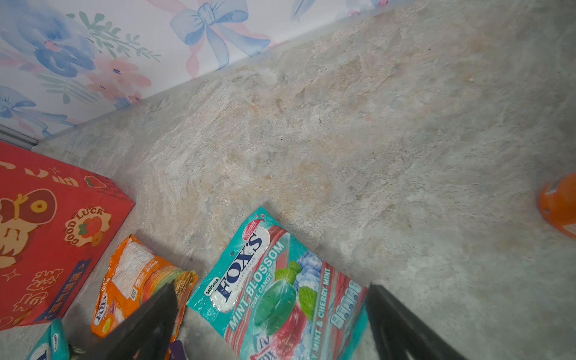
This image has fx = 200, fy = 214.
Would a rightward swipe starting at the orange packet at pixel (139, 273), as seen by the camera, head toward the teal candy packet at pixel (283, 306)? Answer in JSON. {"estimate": "yes"}
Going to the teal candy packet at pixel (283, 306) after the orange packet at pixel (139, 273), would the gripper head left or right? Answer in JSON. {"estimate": "right"}
